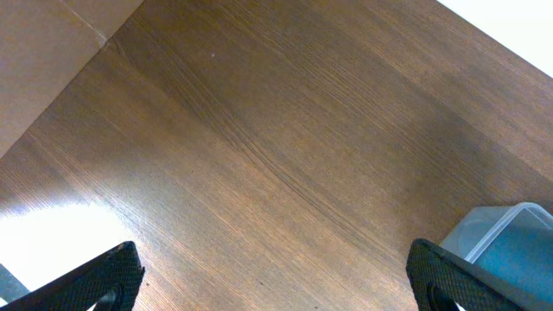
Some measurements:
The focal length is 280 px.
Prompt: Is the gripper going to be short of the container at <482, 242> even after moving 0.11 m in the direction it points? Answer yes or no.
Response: yes

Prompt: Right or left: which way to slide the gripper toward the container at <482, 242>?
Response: right

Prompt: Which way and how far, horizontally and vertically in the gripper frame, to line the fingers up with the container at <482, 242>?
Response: right: 0.231 m / down: 0.153 m

